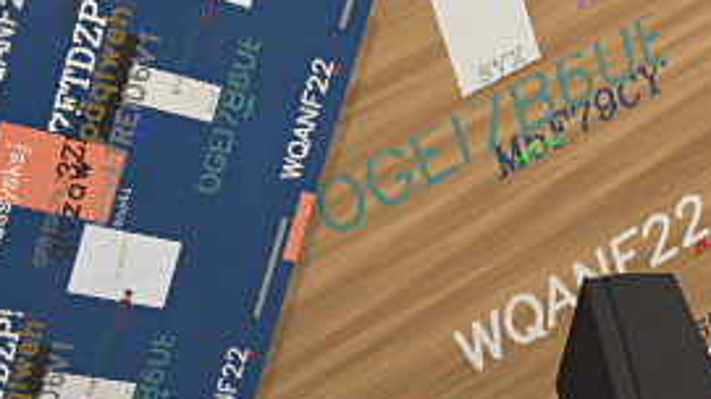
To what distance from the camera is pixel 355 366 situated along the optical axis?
0.920ft

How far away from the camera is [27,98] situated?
21.2 centimetres

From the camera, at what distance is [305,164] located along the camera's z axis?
0.801ft

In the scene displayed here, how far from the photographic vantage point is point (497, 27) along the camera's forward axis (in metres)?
0.272

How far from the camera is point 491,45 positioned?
0.273 meters

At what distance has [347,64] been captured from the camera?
0.242 meters

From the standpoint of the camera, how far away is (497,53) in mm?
274
